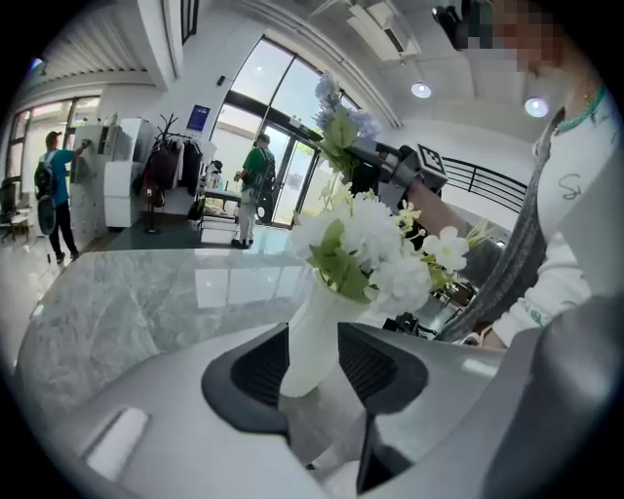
Input: please estimate depth for pixel (x=310, y=276)
(in meters)
Output: approximately 0.64 meters
Input: Please determine how far apart pixel (x=424, y=140) and pixel (x=298, y=131) are. (in meters)
Output: approximately 3.65 meters
Input: How far does the camera sit from pixel (x=244, y=156), in meters?
Output: approximately 2.67 meters
Input: Which of the two, pixel (x=298, y=131) or pixel (x=252, y=243), is further from the camera?
Output: pixel (x=298, y=131)
Input: If I drew a straight line from pixel (x=310, y=276) to pixel (x=252, y=243), how long would it be, in meters?
Output: approximately 2.12 meters
